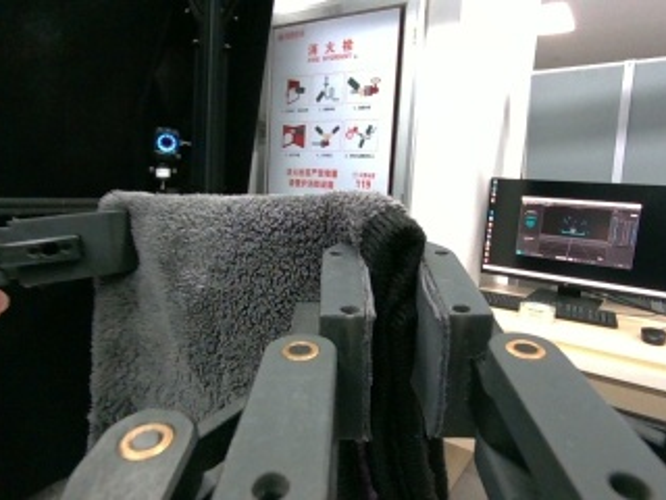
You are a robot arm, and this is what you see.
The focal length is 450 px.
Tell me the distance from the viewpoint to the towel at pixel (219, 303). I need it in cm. 13.8 centimeters
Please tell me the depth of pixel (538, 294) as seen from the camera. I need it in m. 1.623 meters
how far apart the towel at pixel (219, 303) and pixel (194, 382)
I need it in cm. 2.9 centimeters
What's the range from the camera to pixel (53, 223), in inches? 6.5 inches
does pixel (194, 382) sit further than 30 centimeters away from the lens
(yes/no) No
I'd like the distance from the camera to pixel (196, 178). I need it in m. 1.468 meters
